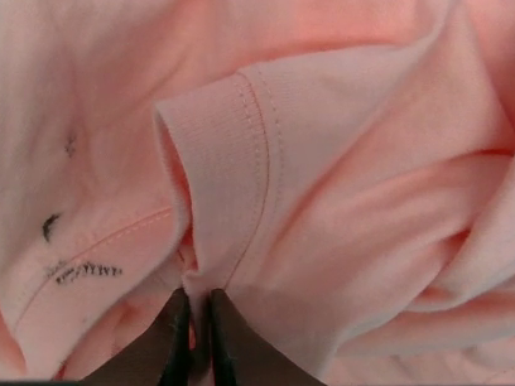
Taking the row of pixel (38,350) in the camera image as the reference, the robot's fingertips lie above it.
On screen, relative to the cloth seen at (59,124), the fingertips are lower.
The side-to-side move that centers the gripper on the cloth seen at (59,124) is 36 millimetres left.
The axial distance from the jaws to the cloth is 22 millimetres.
